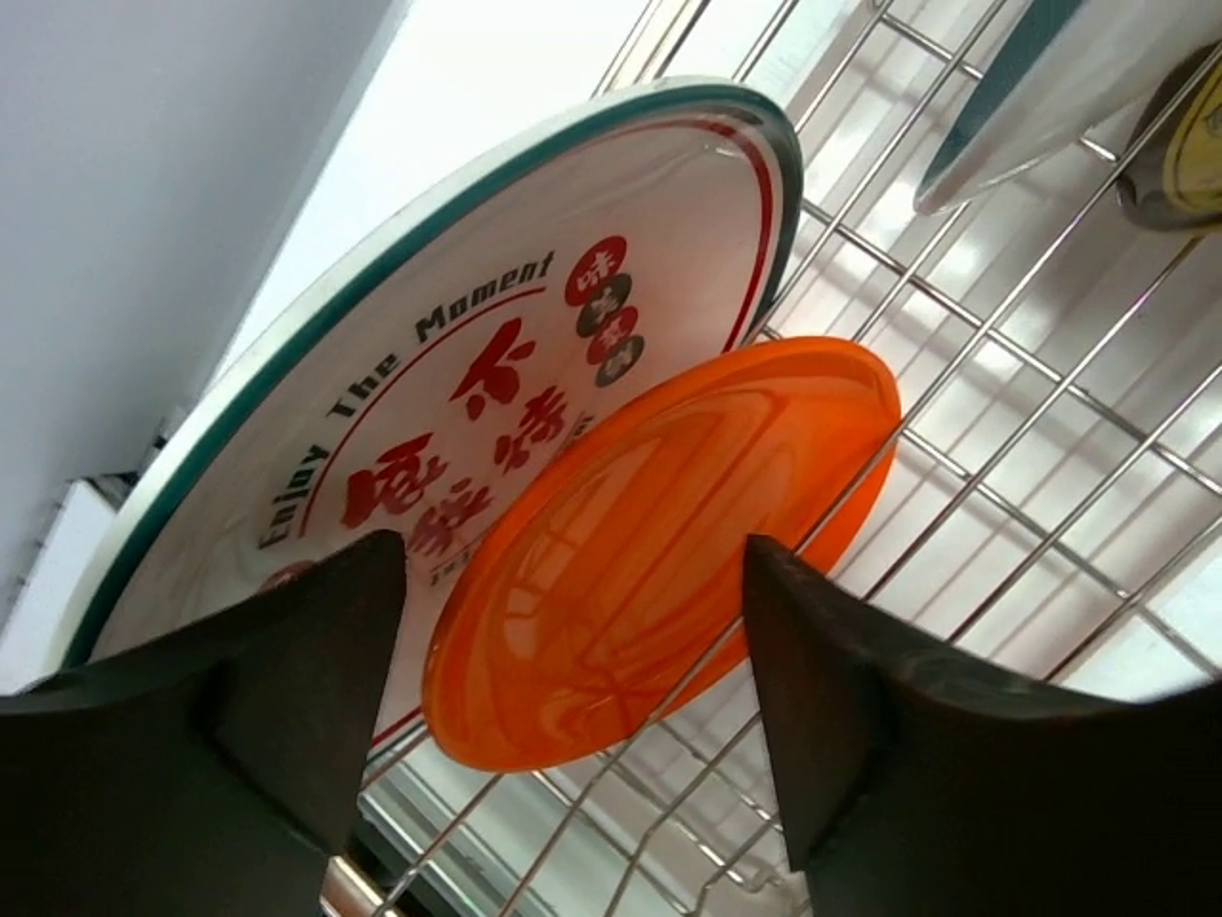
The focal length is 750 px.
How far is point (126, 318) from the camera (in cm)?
36.1
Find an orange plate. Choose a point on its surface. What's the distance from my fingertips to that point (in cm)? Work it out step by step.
Where the fingertips would meet: pixel (569, 550), depth ≈ 14.9 cm
Orange plate: pixel (575, 619), depth ≈ 19.5 cm
Ahead = object depth - fingertip depth = 19.5 - 14.9 = 4.6 cm
Right of the fingertips ≈ 0.0 cm
Down from the fingertips ≈ 2.3 cm
Straight-line distance = sqrt(ahead^2 + right^2 + down^2) = sqrt(4.6^2 + 0.0^2 + 2.3^2) = 5.1 cm
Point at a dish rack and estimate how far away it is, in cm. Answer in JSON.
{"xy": [1054, 344], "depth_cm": 23.4}
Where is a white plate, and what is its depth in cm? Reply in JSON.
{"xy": [443, 362], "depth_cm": 14.2}
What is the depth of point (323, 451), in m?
0.131
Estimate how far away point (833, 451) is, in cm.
20.6
